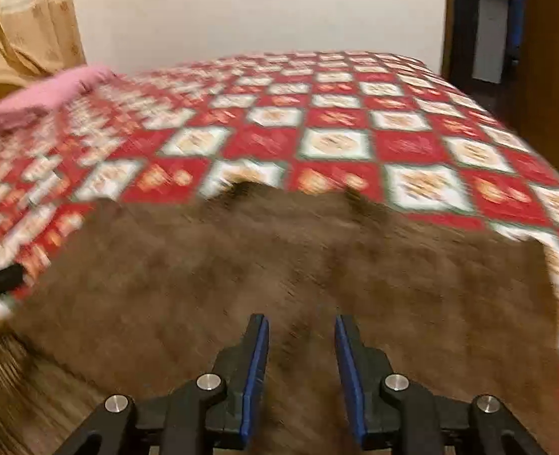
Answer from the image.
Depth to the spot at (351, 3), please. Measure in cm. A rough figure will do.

154 cm.

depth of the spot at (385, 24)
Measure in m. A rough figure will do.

1.60 m.

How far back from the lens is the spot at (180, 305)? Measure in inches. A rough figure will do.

7 in.

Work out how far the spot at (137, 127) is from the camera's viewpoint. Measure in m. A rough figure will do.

0.49 m.

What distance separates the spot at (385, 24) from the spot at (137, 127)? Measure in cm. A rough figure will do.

184 cm.

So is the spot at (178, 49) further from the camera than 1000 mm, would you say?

Yes.

